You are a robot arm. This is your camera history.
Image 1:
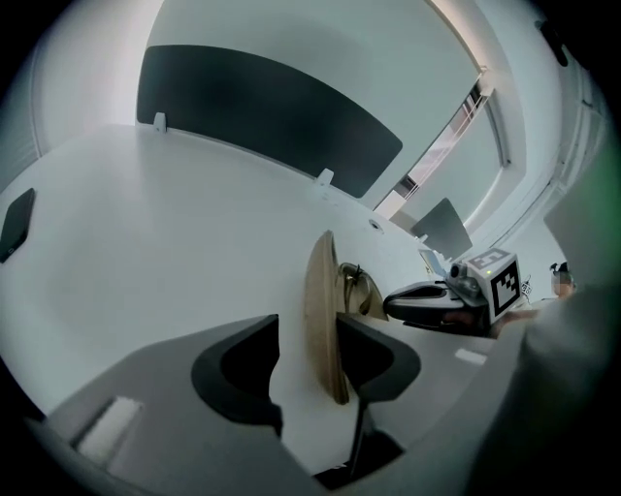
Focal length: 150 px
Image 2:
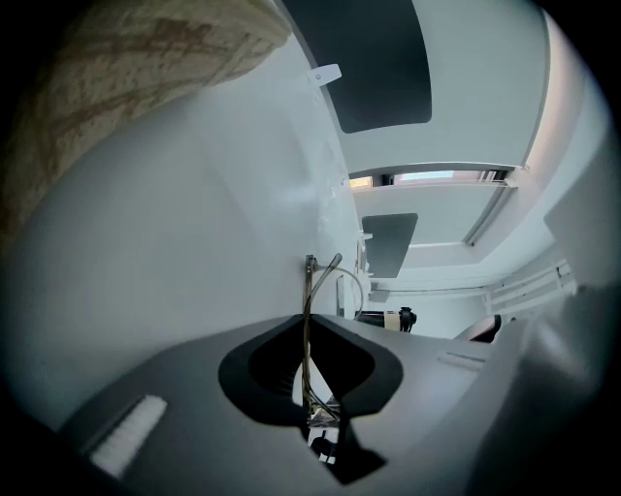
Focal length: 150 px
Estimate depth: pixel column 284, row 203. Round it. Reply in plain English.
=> I'd say 12 cm.
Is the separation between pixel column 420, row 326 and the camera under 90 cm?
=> no
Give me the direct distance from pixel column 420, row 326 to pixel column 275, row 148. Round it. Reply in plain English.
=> About 277 cm, straight-line.
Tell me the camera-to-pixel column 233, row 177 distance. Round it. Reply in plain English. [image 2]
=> It's about 7 cm away.
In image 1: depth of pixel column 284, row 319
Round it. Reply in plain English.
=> That's 15 cm.
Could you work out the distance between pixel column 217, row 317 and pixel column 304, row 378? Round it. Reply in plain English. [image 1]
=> Roughly 11 cm.
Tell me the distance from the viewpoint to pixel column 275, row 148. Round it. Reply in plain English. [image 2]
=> I'd estimate 11 cm.
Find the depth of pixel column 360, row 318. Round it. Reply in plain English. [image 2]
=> Estimated at 46 cm.
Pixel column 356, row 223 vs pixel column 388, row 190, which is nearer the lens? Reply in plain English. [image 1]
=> Pixel column 356, row 223 sits closer.
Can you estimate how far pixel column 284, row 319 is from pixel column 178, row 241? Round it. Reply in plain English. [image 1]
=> I get 15 cm.
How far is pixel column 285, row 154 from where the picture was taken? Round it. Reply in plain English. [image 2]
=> Close to 12 cm.
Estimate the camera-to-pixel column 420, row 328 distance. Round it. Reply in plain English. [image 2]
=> Pixel column 420, row 328 sits about 174 cm away.
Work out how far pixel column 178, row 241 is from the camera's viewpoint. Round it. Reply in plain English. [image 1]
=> Its depth is about 14 cm.
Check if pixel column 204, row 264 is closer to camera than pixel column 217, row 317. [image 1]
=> no
